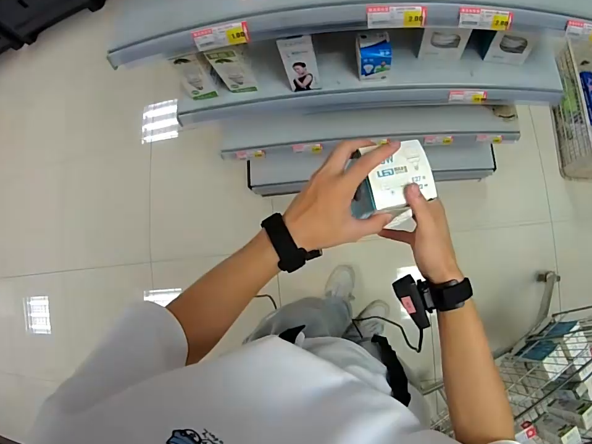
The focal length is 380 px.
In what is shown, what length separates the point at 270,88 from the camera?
808 millimetres

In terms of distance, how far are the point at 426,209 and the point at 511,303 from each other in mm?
1181

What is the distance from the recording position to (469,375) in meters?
0.401

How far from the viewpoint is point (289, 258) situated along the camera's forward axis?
0.418 m

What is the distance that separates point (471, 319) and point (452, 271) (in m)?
0.064

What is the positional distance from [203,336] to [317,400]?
0.165 m

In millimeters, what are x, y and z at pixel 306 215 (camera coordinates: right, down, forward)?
(11, -7, 415)

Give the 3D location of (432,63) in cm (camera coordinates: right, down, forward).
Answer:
(28.8, -35.7, 74.8)

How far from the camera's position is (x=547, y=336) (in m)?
0.861

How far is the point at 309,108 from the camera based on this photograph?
93.7 cm

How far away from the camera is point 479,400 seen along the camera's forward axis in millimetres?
392

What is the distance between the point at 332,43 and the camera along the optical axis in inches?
30.28

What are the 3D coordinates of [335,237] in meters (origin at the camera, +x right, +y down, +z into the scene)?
(0.043, 0.017, 0.415)

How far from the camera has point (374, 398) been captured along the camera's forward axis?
39.6cm

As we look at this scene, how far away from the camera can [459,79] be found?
76.6 cm

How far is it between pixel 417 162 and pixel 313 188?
12.5 centimetres
